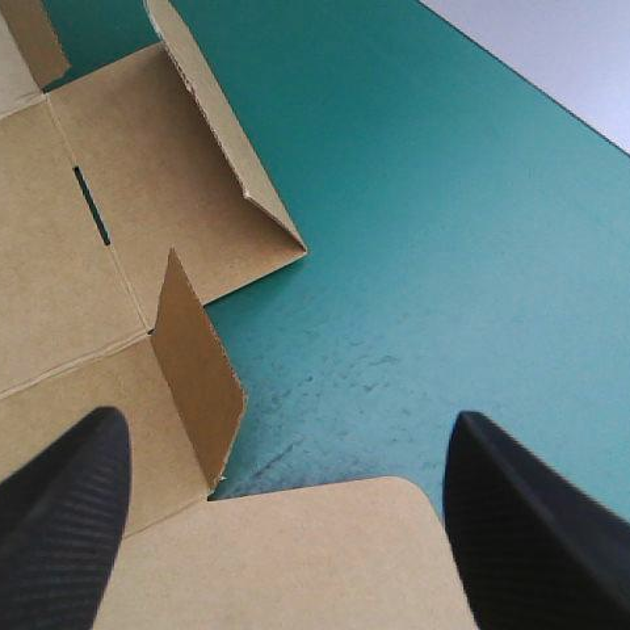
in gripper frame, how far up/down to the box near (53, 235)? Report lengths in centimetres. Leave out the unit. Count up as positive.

-3.9

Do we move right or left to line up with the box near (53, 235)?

left

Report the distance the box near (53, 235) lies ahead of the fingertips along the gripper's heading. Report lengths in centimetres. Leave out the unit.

27.9

